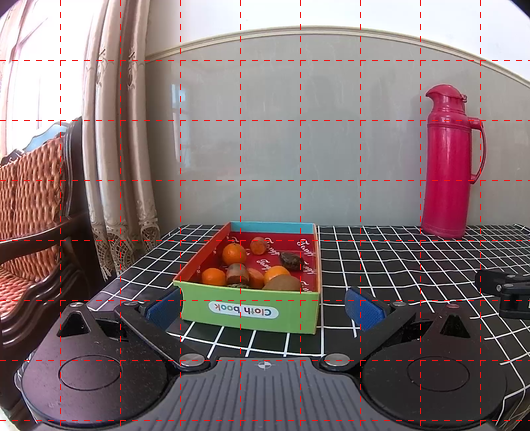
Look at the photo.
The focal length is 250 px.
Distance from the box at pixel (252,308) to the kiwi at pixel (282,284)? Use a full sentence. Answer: distance from the kiwi at pixel (282,284) to the box at pixel (252,308) is roughly 4.8 cm
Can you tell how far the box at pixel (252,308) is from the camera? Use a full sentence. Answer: The camera is separated from the box at pixel (252,308) by 25.4 cm.
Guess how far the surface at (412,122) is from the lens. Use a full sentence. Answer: The camera is separated from the surface at (412,122) by 53.2 cm.
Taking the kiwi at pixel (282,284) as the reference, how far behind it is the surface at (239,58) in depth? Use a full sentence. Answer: The depth gap between the kiwi at pixel (282,284) and the farther surface at (239,58) is 27.6 cm.
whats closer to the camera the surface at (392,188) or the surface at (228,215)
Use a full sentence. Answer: In this photo, of the surface at (392,188) and the surface at (228,215), the one closer to the camera is the surface at (392,188).
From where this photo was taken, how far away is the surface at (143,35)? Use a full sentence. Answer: Measured from the camera, the surface at (143,35) is 49.1 cm away.
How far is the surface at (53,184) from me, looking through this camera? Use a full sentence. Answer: The picture puts the surface at (53,184) at a depth of 57.5 cm.
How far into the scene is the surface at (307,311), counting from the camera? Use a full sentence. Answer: Seen from the camera, the surface at (307,311) lies at a depth of 24.5 cm.
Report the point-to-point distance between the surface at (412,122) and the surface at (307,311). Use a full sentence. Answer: Taking depth into account, the surface at (412,122) and the surface at (307,311) are 58.6 cm apart.
